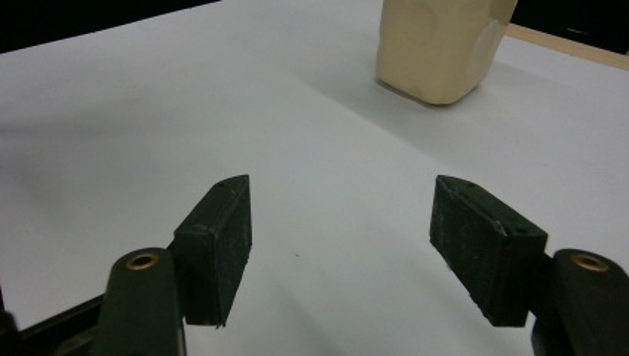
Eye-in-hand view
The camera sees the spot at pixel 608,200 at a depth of 0.198m.
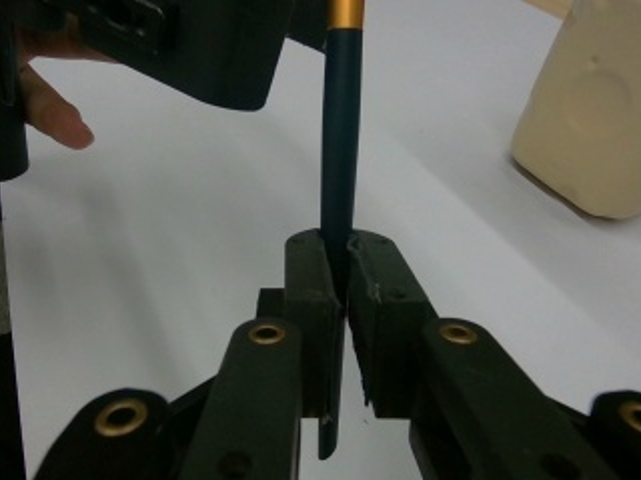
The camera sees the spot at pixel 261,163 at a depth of 0.280m.
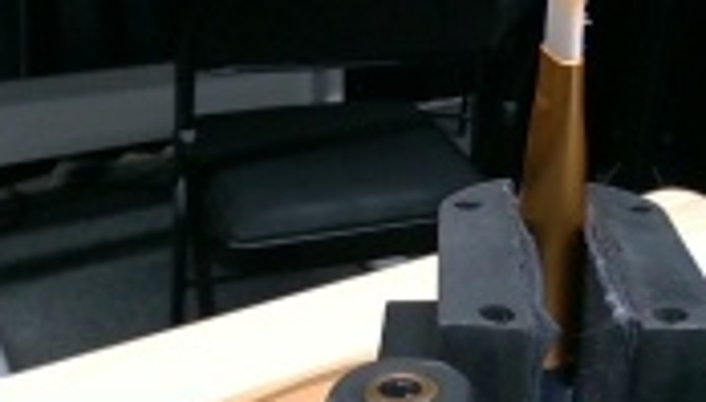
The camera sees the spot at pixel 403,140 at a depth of 1.309m.
